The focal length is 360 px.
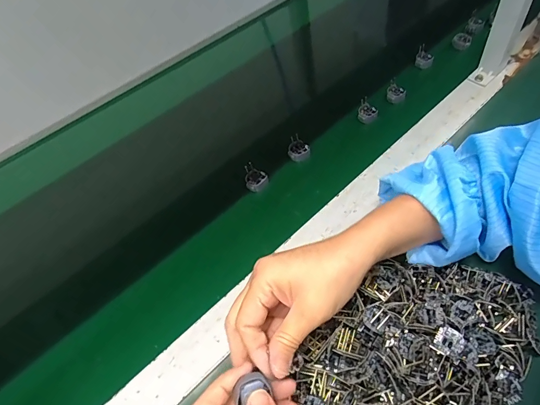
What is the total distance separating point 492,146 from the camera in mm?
312

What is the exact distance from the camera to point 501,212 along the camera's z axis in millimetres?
307

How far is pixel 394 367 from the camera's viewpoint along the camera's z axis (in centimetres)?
29.8

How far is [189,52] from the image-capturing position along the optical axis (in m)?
0.67

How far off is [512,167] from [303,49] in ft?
2.06

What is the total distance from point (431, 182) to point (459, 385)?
0.572ft

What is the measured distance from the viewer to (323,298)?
0.26m

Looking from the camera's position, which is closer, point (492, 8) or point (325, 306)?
point (325, 306)

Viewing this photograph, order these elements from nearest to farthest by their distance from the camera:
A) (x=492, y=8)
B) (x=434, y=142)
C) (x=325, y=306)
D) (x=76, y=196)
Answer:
(x=325, y=306) < (x=434, y=142) < (x=492, y=8) < (x=76, y=196)

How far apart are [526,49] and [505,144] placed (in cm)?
31.4

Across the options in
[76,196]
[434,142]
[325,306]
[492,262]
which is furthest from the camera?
[76,196]

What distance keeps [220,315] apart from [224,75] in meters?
0.63

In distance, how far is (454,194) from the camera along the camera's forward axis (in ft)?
0.95

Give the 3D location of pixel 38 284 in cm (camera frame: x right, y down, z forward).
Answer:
(-55.9, 20.6, 99.5)

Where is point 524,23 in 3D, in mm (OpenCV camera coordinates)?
(432, -305, 567)

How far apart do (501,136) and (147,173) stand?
79.4 centimetres

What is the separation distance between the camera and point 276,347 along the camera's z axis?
267mm

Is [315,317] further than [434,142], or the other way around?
[434,142]

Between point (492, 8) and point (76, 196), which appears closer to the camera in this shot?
point (492, 8)

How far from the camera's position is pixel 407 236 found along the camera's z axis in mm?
292

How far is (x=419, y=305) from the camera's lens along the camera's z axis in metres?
0.32

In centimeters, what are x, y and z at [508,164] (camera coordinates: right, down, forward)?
(22.4, -3.6, 31.2)

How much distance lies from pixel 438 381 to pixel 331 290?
0.13m
